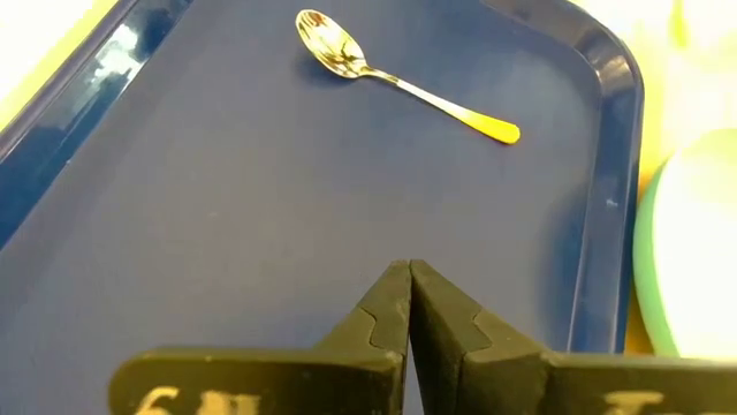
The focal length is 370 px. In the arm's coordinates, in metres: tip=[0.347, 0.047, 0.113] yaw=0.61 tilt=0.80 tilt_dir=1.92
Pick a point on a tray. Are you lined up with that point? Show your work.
Tray: pixel (261, 176)
Spot straight below the gripper: (341, 321)
Gap right in the image ≈ -0.052 m
Gap up in the image ≈ 0.080 m
Image right, in the arm's axes = (cos(yaw), sin(yaw)) = (cos(0.61), sin(0.61)) = (0.820, 0.573)
Image up, in the arm's axes = (-sin(yaw), cos(yaw)) = (-0.573, 0.820)
Move = gap right × image right + gap up × image up = -0.052 × (0.820, 0.573) + 0.080 × (-0.573, 0.820) = (-0.088, 0.036) m
Goal = tip + move = (0.347, 0.047) + (-0.088, 0.036) = (0.259, 0.083) m
Length of the move = √((-0.088)² + 0.036²) = 0.095 m
Lined up (within 0.02 m)? 0.095 ≥ 0.02, so no
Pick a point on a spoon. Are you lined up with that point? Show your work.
Spoon: pixel (328, 40)
Spot straight below the gripper: (341, 321)
Gap right in the image ≈ -0.020 m
Gap up in the image ≈ 0.169 m
Image right, in the arm's axes = (cos(yaw), sin(yaw)) = (cos(0.61), sin(0.61)) = (0.820, 0.573)
Image up, in the arm's axes = (-sin(yaw), cos(yaw)) = (-0.573, 0.820)
Move = gap right × image right + gap up × image up = -0.020 × (0.820, 0.573) + 0.169 × (-0.573, 0.820) = (-0.113, 0.127) m
Goal = tip + move = (0.347, 0.047) + (-0.113, 0.127) = (0.234, 0.174) m
Length of the move = √((-0.113)² + 0.127²) = 0.170 m
Lined up (within 0.02 m)? 0.170 ≥ 0.02, so no
